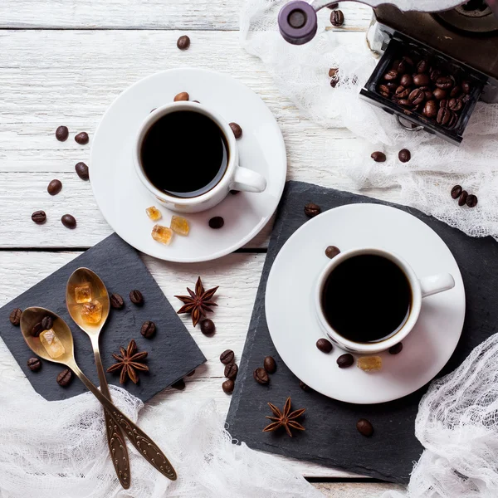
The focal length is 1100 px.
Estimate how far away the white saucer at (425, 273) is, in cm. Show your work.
Opposite edges: (264, 303), (465, 303)
Physical size across the view ≈ 14.0 cm
Apparent size = 465 − 264 = 201 px
Depth = focal length × physical size ÷ apparent size = 1100 × 14.0 ÷ 201 = 76.6 cm
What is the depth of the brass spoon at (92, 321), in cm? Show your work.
Opposite edges: (81, 267), (125, 489)
Physical size across the view ≈ 16.3 cm
Apparent size = √((125 − 81)² + (489 − 267)²) = 226 px
Depth = focal length × physical size ÷ apparent size = 1100 × 16.3 ÷ 226 = 79.3 cm
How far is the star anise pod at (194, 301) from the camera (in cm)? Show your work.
Opposite edges: (183, 313), (216, 286)
Physical size across the view ≈ 3.1 cm
Apparent size = √((216 − 183)² + (313 − 286)²) = 43 px
Depth = focal length × physical size ÷ apparent size = 1100 × 3.1 ÷ 43 = 79.3 cm
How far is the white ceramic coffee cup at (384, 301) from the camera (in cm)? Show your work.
Opposite edges: (316, 287), (453, 287)
Physical size across the view ≈ 9.1 cm
Apparent size = 453 − 316 = 137 px
Depth = focal length × physical size ÷ apparent size = 1100 × 9.1 ÷ 137 = 73.1 cm
